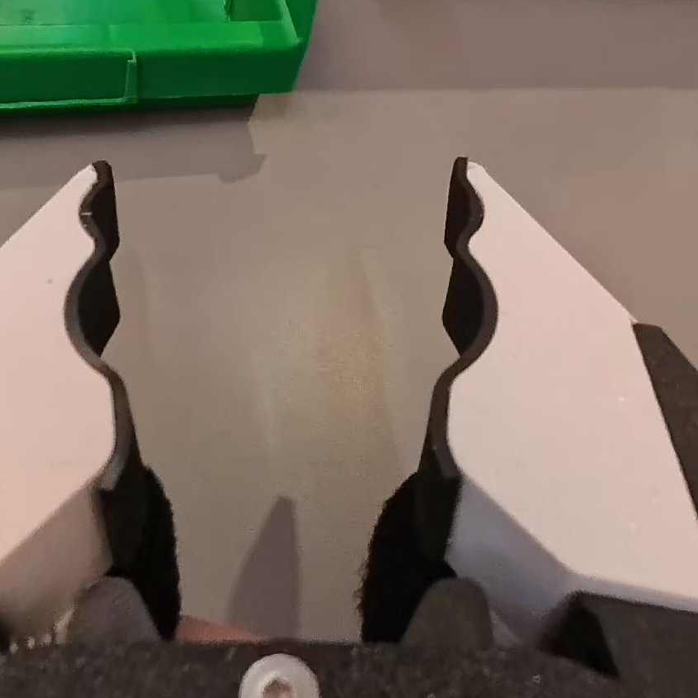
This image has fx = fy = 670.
Query: Camera distance of the table near x=614, y=216?
Result: About 30.4 cm from the camera.
Query: Which is further off, pixel x=505, y=113 or pixel x=537, y=410?
Result: Pixel x=505, y=113 is farther.
Query: Would you say pixel x=372, y=166 sits under 60 cm away from the camera?
Result: Yes
